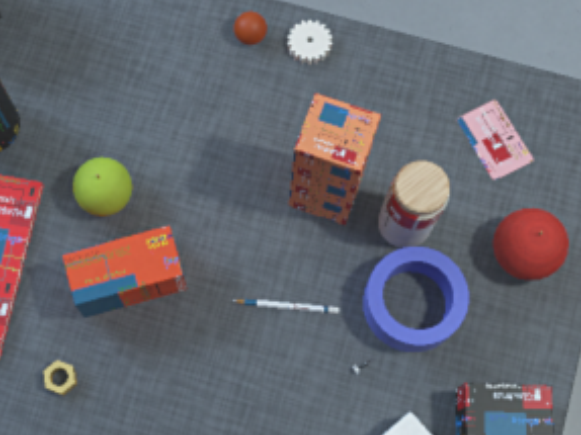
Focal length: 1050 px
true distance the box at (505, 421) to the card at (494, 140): 0.336 m
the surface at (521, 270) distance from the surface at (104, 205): 0.460 m
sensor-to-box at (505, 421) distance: 1.095 m
